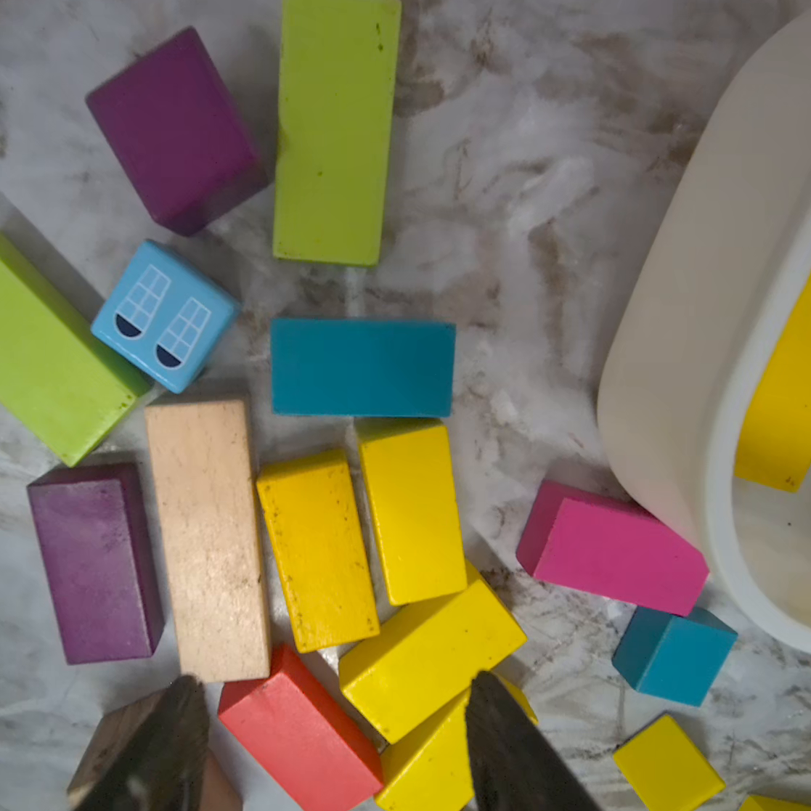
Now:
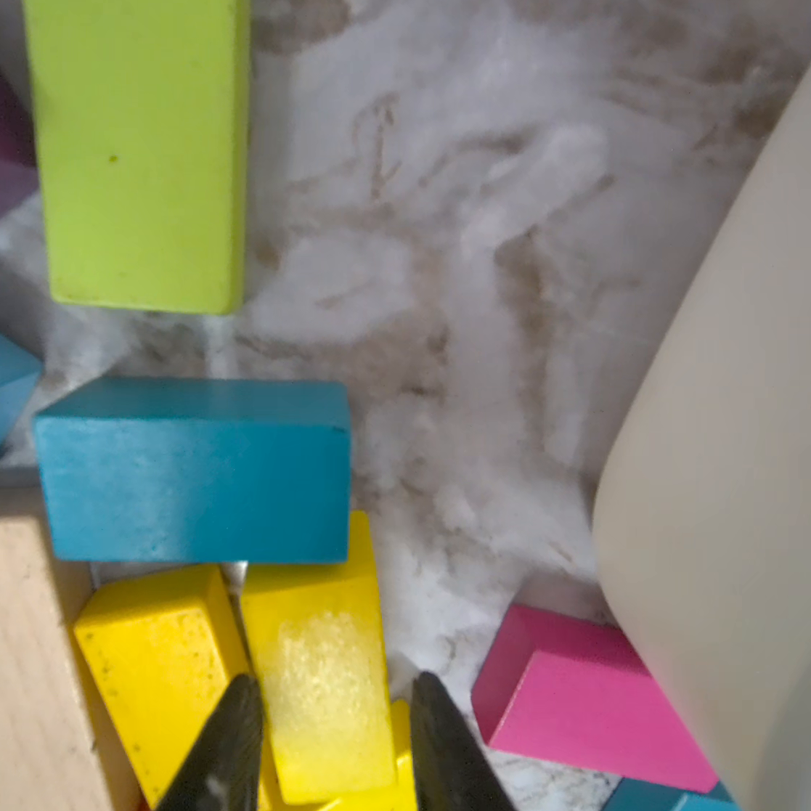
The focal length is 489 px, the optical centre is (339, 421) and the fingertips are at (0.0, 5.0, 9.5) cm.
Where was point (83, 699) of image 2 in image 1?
[257, 539]
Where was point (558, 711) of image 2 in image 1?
[583, 552]
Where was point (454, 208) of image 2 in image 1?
[503, 207]
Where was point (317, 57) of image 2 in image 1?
[424, 118]
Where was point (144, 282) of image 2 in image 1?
[330, 245]
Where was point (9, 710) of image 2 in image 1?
[206, 548]
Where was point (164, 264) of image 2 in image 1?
[342, 234]
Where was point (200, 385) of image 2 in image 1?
[342, 318]
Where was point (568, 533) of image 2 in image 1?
[580, 426]
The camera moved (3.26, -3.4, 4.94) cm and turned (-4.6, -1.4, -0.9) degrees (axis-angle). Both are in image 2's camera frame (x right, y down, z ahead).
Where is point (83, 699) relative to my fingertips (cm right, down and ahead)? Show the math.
Same point in image 1: (257, 539)
Lens distortion: small
Corrected for the turn = (257, 539) rotated by (4.6, 1.4, 0.9) degrees = (269, 497)
Disparity in y = 497 − 699 = -202 px
Pixels from centre = 497 − 421 = 76 px
Depth = (focal length × move down − pixels from centre × move ahead) / disparity = (489 × (-3.4) − 76 × 4.94) / (-202) = (-1662.6 − 375.44) / (-202) = -2038.04 / (-202) = 10.1 cm
Right of the camera ≈ -5.3 cm
Down from the camera ≈ 5.4 cm
From the fingertips = (right, down, depth) − fingertips = (-5.3, 5.4, 10.1) − (0.0, 5.0, 9.5) = (-5.3, 0.4, 0.6) cm
Is that point where the fingertips would close? no
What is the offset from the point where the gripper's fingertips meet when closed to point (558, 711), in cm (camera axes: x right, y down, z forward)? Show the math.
Same point in image 1: (583, 552)
Lens distortion: small
Corrected for the turn = (583, 552) rotated by (4.6, 1.4, 0.9) degrees = (592, 516)
Disparity in y = 516 − 711 = -195 px
Pixels from centre = 516 − 421 = 95 px
Depth = (focal length × move down − pixels from centre × move ahead) / disparity = (489 × (-3.4) − 95 × 4.94) / (-195) = (-1662.6 − 469.3) / (-195) = -2131.9 / (-195) = 10.9 cm
Right of the camera ≈ 4.9 cm
Down from the camera ≈ 6.0 cm
From the fingertips = (right, down, depth) − fingertips = (4.9, 6.0, 10.9) − (0.0, 5.0, 9.5) = (4.9, 1.0, 1.4) cm
Is that point where the fingertips would close? maybe
